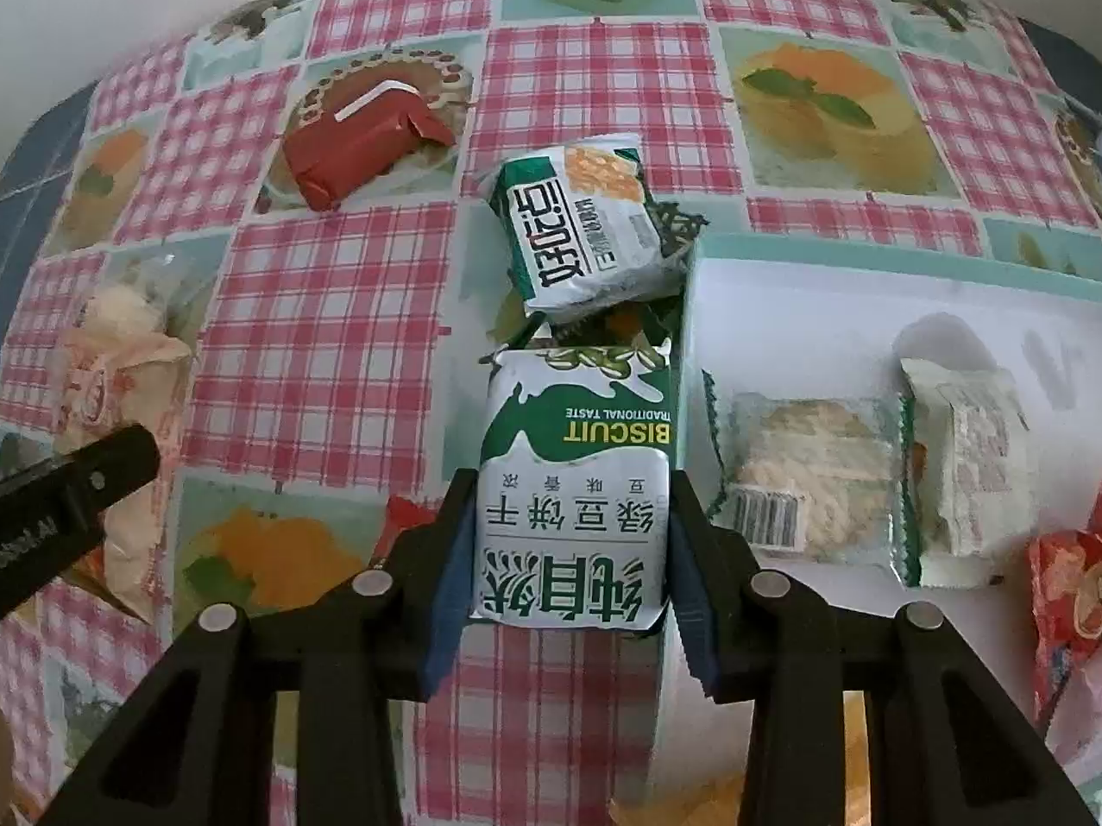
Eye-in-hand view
### Ignore everything else; how wide is the small green-and-white pack at (x=581, y=422)?
A) 3.8 cm
B) 2.3 cm
A)

### Looking at this photo, what's the depth of the small green-and-white pack at (x=581, y=422)?
A) 6.3 cm
B) 3.6 cm
C) 10.9 cm
C)

